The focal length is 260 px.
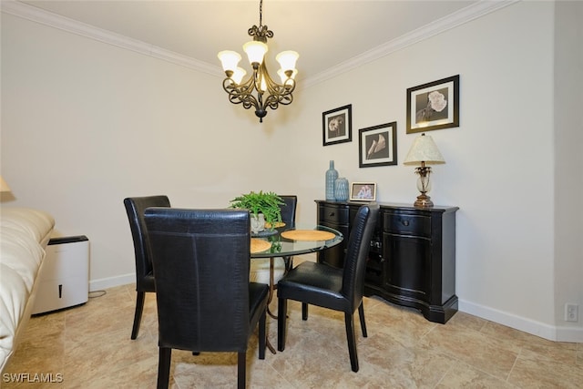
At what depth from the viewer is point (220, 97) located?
3.38m

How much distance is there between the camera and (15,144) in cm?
221

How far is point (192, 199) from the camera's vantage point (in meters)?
3.19

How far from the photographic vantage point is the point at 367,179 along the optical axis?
2979 mm

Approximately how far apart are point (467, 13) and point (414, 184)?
150 cm

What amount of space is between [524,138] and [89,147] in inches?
149

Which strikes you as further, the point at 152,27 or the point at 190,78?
the point at 190,78

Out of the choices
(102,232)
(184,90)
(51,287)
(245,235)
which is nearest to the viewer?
(245,235)

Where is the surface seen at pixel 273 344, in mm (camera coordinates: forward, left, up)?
(1799, 125, -1054)

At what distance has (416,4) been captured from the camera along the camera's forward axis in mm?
2102

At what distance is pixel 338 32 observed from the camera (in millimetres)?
2494

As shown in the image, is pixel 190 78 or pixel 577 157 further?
pixel 190 78

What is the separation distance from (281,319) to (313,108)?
2811 millimetres

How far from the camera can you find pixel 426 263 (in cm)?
213

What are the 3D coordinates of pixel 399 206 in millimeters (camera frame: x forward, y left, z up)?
(2316, -975, -107)

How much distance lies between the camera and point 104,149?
260 cm

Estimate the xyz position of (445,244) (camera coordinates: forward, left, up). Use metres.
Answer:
(2.12, -1.28, -0.41)

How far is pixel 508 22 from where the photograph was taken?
2.00m

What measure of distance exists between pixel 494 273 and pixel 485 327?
43cm

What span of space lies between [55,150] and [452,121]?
11.9 ft

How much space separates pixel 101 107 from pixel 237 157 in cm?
156

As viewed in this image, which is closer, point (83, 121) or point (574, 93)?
point (574, 93)

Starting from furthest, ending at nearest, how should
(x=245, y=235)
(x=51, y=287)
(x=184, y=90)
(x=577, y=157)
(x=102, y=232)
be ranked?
(x=184, y=90), (x=102, y=232), (x=51, y=287), (x=577, y=157), (x=245, y=235)
